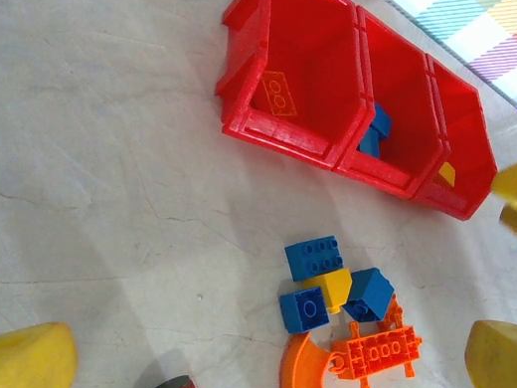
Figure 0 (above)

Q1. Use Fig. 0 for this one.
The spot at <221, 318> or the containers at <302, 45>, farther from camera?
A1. I think the containers at <302, 45>.

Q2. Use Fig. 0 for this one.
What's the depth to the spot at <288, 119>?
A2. Looks like 40.9 centimetres.

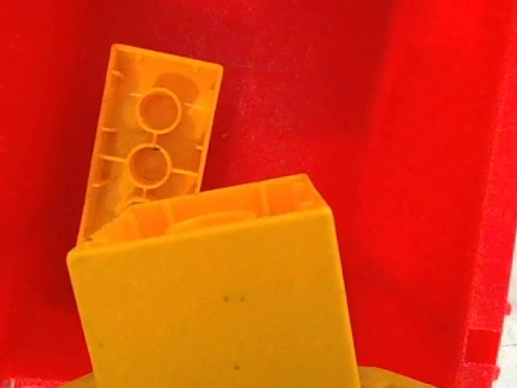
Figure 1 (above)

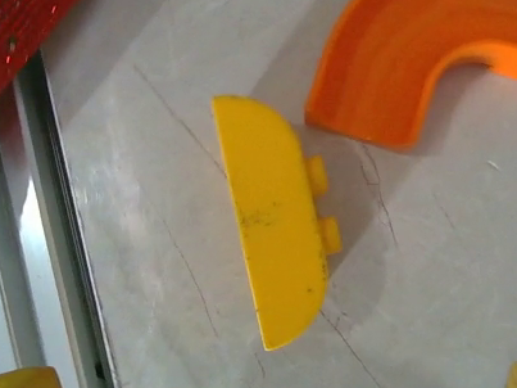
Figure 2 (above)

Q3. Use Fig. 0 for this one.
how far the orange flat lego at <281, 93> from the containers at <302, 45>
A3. The distance is about 9.5 centimetres.

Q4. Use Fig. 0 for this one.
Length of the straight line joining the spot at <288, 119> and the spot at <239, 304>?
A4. Best guess: 19.7 centimetres.

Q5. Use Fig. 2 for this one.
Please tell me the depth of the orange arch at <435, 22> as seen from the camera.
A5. That's 13.9 centimetres.

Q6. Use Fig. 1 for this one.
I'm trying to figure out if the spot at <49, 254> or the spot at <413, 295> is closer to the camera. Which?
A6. The nearer one is the spot at <413, 295>.

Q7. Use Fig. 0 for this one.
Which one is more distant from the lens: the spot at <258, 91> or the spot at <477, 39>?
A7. The spot at <477, 39> is more distant.

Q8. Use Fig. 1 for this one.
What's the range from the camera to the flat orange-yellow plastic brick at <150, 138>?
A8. Maybe 15.6 centimetres.

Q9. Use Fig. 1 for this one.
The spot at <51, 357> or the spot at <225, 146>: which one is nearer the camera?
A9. It looks like the spot at <51, 357> is nearer.

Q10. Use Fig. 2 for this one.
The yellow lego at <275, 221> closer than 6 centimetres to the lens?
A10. No.

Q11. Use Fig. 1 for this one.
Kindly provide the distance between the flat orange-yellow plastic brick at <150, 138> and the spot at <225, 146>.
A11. About 3.3 centimetres.

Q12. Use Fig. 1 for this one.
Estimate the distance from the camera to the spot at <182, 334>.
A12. I'd say 6.5 centimetres.

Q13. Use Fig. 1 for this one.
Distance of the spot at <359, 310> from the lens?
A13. I'd estimate 16.8 centimetres.

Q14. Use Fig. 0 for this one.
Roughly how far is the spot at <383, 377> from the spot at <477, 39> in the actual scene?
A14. I get 66.2 centimetres.

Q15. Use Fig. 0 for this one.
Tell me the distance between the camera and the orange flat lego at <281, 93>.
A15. That's 38.9 centimetres.

